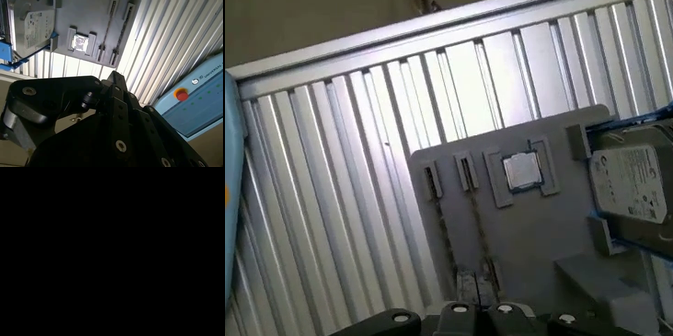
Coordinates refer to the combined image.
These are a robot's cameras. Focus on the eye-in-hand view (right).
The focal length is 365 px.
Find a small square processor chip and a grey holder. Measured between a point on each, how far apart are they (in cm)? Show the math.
Small square processor chip: at (524, 172), depth: about 35.7 cm
Grey holder: at (539, 235), depth: about 37.1 cm
Difference across the image: about 6.6 cm
Depth difference = 37.1 - 35.7 = 1.4 cm
Total distance = sqrt(difference across the image^2 + depth difference^2) = sqrt(6.6^2 + 1.4^2) = 6.7 cm
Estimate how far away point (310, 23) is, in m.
1.13
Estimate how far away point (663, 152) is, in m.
0.24
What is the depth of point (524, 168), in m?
0.36
